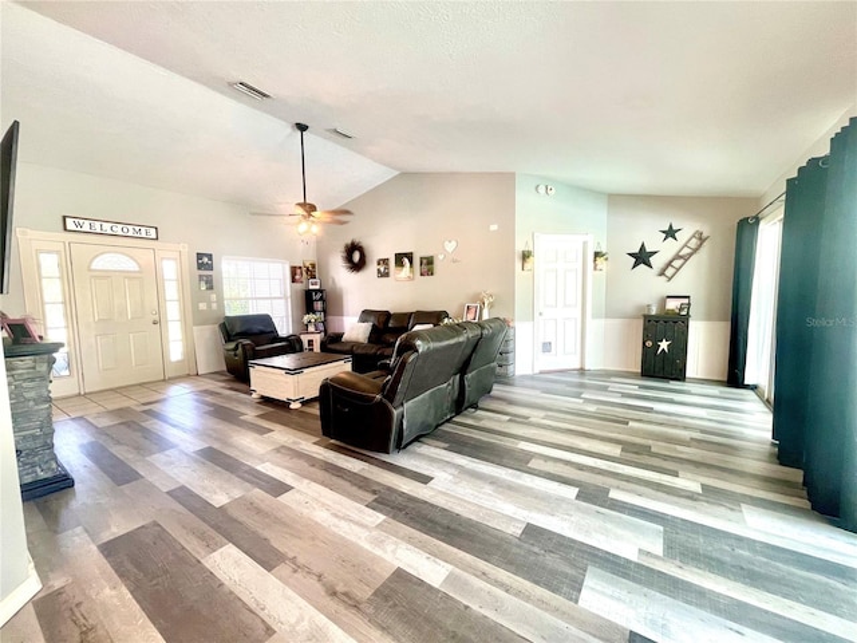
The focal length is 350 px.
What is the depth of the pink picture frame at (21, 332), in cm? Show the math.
Endpoints: (0, 318), (42, 340)
Real size ≈ 34.1 cm
Size in pixels = √((42 − 0)² + (340 − 318)²) = 47 px
Distance from the camera = focal length × real size ÷ size in pixels = 350 × 34.1 ÷ 47 = 253.9 cm
